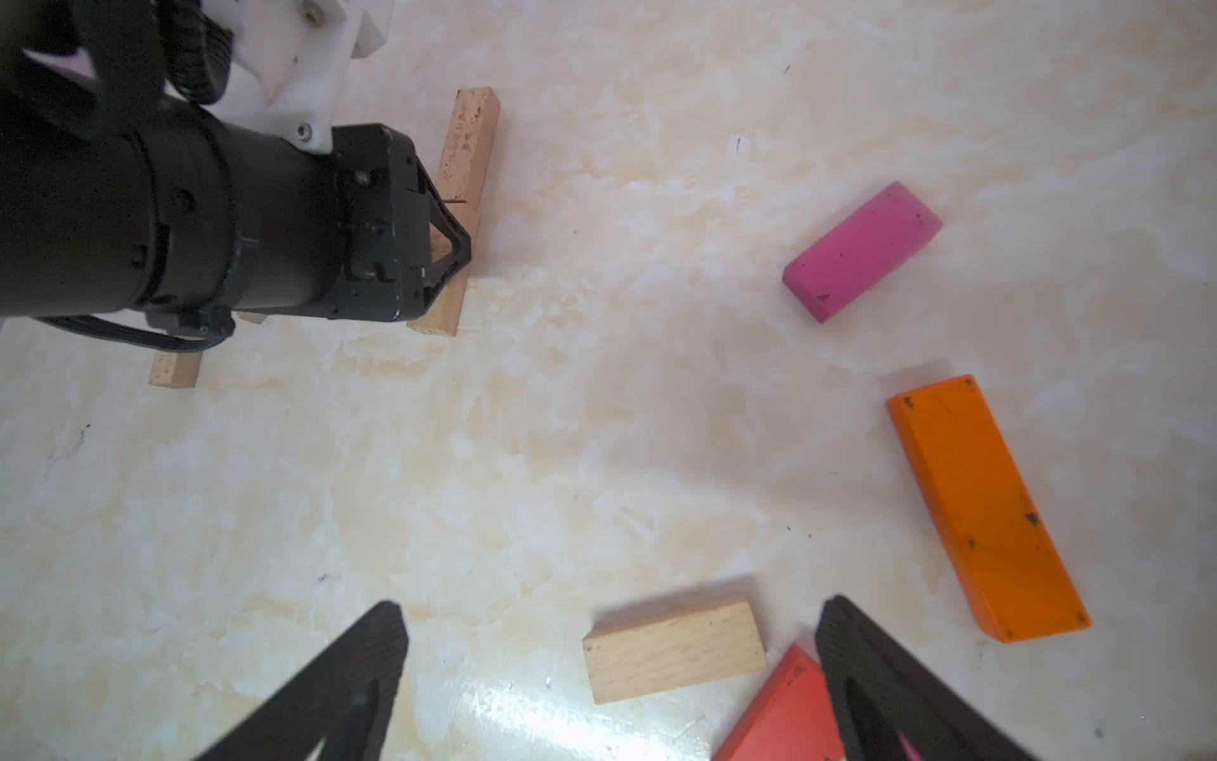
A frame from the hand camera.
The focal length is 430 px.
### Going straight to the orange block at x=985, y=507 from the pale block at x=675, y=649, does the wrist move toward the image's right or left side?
right

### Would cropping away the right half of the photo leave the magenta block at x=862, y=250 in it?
no

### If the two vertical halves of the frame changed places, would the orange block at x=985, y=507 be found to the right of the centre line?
no

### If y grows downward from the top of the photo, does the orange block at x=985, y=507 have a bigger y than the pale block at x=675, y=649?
no

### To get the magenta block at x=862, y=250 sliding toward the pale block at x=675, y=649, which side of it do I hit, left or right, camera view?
right

